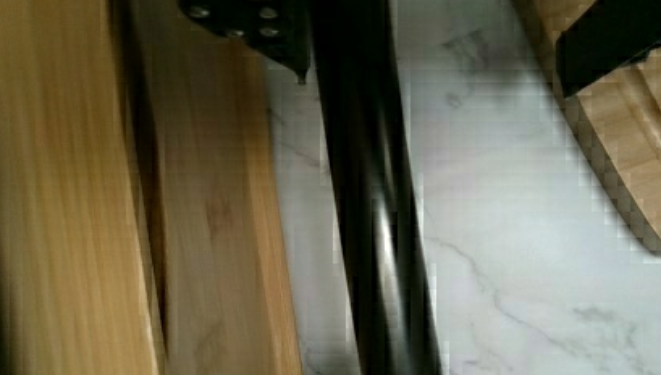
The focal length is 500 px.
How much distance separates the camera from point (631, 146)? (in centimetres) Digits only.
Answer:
19
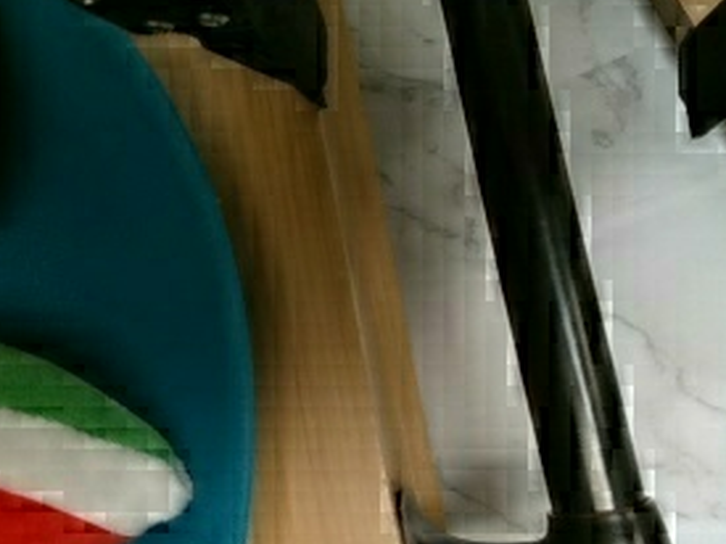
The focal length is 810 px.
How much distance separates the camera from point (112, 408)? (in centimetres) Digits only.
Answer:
14
